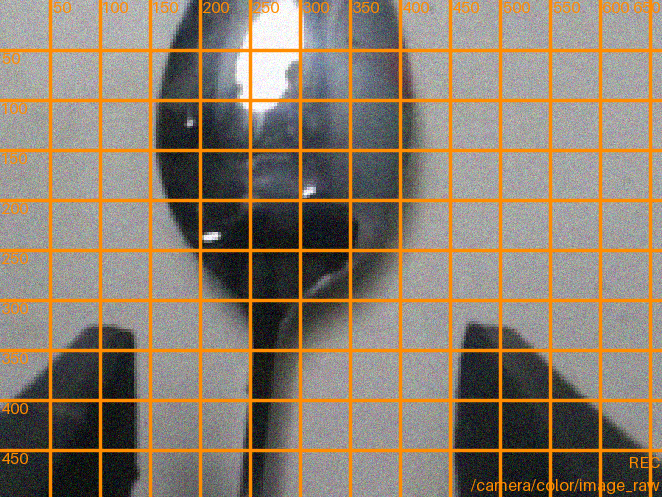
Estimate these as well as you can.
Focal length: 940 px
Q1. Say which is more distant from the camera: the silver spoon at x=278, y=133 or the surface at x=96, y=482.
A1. the silver spoon at x=278, y=133

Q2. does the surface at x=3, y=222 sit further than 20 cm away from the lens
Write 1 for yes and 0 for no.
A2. 0

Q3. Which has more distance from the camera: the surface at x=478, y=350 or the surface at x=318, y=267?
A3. the surface at x=318, y=267

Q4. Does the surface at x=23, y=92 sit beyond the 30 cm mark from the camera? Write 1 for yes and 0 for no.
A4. 0

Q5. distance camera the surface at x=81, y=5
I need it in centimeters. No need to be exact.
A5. 15 cm

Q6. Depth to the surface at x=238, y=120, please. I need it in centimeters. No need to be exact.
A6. 14 cm

